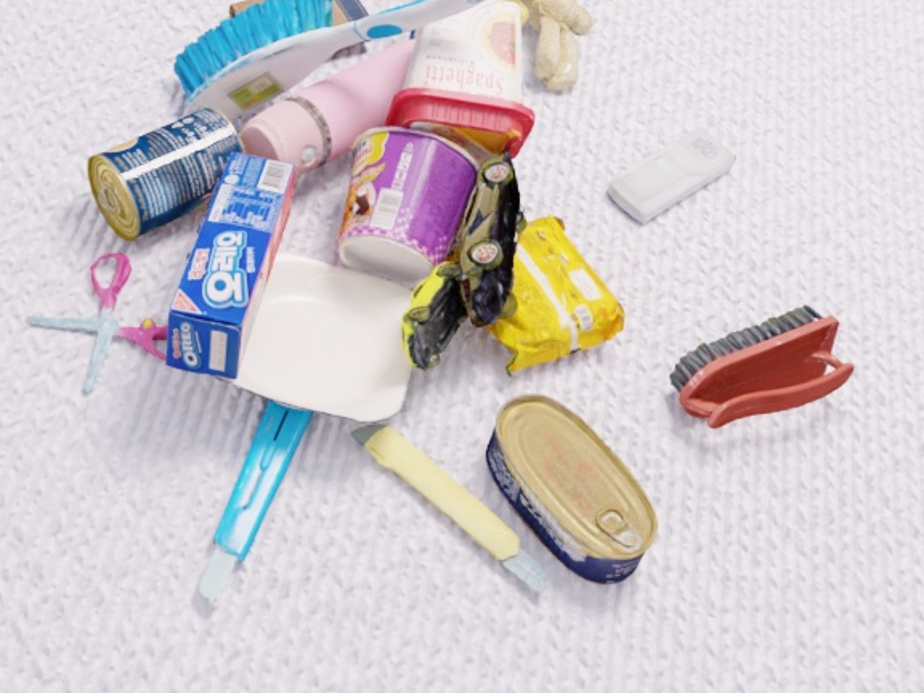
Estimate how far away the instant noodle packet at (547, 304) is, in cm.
118.9
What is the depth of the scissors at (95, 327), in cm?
113.2
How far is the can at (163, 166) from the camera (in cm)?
119.5
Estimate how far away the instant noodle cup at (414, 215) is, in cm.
118.6
